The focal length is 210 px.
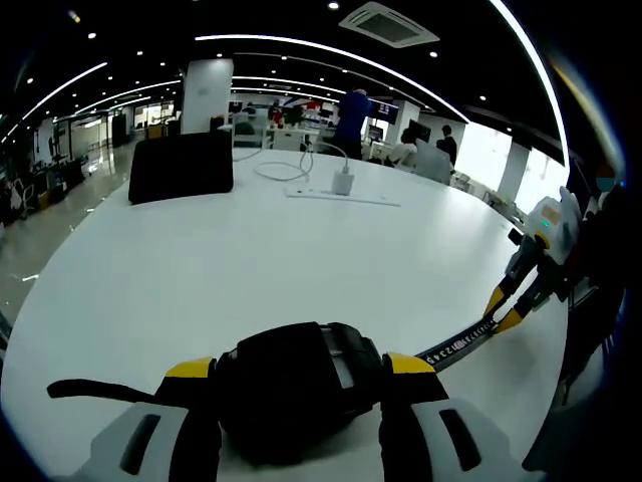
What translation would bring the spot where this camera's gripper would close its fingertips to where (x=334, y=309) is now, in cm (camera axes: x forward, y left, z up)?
(8.7, -2.2, 0.5)

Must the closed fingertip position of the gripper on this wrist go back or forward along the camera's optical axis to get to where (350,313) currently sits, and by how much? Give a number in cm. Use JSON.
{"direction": "forward", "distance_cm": 8.6}

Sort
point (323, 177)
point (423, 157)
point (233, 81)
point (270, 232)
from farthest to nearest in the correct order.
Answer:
point (233, 81)
point (423, 157)
point (323, 177)
point (270, 232)

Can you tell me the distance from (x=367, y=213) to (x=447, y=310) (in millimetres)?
260

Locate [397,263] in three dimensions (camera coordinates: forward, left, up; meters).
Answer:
(0.287, -0.128, -0.013)

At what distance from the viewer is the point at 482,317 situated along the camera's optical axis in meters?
0.213

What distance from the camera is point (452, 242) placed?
1.293 ft

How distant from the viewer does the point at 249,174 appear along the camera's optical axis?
20.54 inches

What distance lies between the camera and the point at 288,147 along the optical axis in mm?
2963

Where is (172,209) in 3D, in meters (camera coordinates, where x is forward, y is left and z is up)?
(0.315, 0.239, 0.079)

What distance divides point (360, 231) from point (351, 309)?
0.570 feet

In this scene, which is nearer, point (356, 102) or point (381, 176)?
point (381, 176)

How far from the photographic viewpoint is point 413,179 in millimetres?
962

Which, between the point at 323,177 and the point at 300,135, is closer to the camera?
the point at 323,177

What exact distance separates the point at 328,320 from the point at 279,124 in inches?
147.74

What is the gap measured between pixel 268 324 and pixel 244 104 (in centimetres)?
672.9

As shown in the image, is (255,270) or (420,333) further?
(255,270)

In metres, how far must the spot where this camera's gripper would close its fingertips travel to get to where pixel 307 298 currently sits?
0.095

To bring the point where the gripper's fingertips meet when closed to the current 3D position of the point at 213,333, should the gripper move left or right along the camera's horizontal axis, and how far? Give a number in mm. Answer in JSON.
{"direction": "left", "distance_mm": 83}

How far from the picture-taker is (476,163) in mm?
3849

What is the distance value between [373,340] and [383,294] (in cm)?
6.8

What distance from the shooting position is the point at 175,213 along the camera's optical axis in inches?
12.01

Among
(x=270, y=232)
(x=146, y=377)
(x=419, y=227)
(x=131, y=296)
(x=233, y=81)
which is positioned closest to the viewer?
(x=146, y=377)

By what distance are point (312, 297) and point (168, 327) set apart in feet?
0.466

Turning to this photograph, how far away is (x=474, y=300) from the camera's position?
24.3 cm

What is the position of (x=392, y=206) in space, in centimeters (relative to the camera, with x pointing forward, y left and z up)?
(49.7, -21.2, 12.1)

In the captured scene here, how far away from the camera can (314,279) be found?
0.234 m
